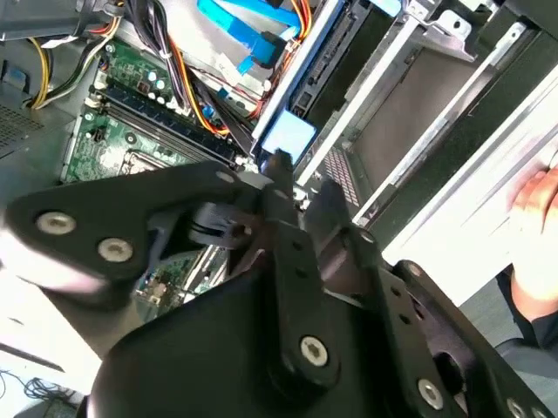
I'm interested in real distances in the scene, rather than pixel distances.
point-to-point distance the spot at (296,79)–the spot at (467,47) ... 3.4 inches.
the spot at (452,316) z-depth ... 4.0 inches.
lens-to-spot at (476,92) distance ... 6.7 inches.
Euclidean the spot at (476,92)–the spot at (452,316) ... 4.8 inches.
